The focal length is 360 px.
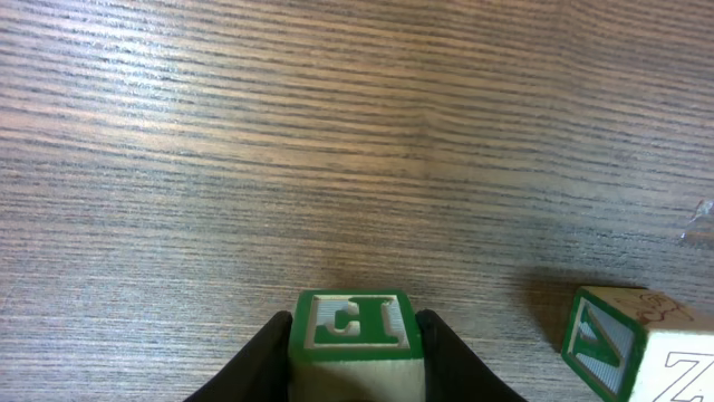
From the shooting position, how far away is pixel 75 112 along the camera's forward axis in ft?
0.34

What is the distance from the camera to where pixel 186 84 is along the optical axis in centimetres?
10.4

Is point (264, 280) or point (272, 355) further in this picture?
point (264, 280)

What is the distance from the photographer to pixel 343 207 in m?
0.12

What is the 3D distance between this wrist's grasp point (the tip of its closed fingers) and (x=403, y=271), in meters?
0.03

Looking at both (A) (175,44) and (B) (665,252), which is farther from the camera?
(B) (665,252)

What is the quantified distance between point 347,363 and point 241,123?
0.07 meters

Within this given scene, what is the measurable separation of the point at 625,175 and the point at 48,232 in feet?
0.61

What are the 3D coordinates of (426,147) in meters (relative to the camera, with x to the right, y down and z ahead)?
(0.021, -0.017, 0.113)

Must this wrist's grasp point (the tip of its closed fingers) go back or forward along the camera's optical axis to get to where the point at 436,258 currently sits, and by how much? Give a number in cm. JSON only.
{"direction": "forward", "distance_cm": 2.6}

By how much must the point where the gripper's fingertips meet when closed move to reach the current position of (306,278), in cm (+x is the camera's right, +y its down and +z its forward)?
(-1.6, -0.9, 2.4)

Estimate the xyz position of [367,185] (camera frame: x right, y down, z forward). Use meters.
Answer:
(0.003, -0.005, 0.114)

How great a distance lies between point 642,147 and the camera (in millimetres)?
118

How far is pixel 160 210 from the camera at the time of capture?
0.11 m

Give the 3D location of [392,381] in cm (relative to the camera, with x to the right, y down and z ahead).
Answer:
(0.7, 3.8, 7.7)

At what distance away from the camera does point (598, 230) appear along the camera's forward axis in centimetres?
12.3

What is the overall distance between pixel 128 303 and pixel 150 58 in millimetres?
76

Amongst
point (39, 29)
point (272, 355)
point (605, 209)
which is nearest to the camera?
point (272, 355)

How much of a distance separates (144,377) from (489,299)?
0.12 metres

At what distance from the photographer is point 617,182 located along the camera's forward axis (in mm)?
120

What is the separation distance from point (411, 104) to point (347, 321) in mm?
65

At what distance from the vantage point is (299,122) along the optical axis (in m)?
0.11

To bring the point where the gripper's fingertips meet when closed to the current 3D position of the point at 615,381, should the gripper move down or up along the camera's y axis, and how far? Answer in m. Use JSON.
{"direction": "down", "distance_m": 0.020}

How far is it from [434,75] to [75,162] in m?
0.11

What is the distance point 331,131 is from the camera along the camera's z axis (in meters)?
0.11

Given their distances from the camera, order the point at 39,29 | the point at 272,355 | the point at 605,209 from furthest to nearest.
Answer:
the point at 605,209, the point at 39,29, the point at 272,355

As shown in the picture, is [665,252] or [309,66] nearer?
[309,66]
